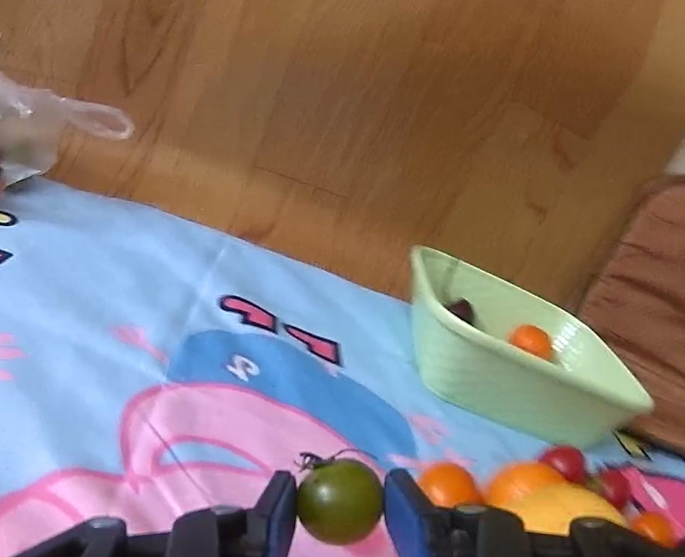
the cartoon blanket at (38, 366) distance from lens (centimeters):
21.5
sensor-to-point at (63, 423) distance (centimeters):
19.3
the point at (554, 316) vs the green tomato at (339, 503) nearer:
green tomato at (339, 503)
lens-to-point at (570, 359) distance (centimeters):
44.7
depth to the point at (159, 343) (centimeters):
26.8
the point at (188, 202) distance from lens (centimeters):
46.6
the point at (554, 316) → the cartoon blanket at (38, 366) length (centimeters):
40.9
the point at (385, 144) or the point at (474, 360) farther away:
point at (385, 144)
